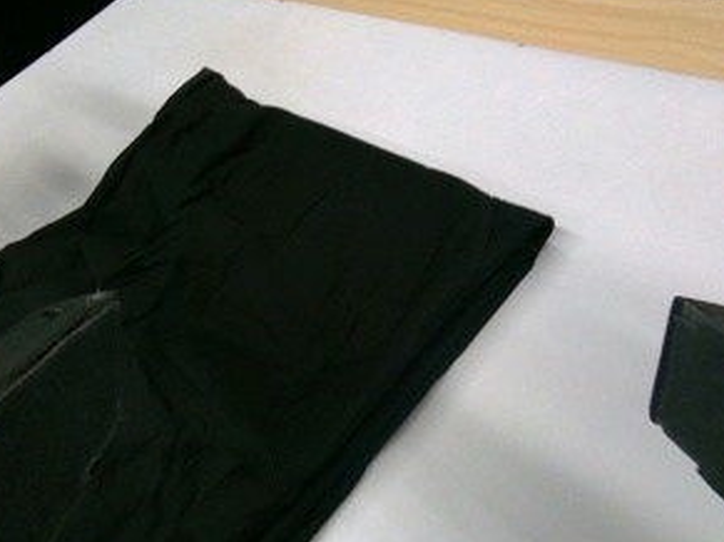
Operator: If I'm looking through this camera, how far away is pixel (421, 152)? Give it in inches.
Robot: 10.5 in
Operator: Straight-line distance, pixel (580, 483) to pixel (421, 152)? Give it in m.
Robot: 0.163 m
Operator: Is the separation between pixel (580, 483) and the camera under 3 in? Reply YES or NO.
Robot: NO
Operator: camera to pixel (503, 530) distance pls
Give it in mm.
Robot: 159 mm
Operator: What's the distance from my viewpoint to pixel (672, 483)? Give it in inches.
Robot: 6.1 in
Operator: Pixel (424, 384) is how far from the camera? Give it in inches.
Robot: 7.4 in
